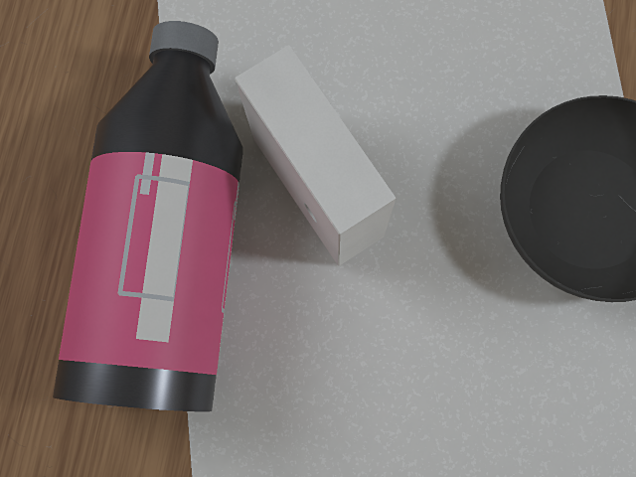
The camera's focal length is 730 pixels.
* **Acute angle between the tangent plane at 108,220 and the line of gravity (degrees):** 67°
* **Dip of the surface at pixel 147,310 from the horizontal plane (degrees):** 16°
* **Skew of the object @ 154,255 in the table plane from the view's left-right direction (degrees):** 85°
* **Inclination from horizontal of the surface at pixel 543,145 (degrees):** 37°
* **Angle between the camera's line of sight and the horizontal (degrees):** 78°
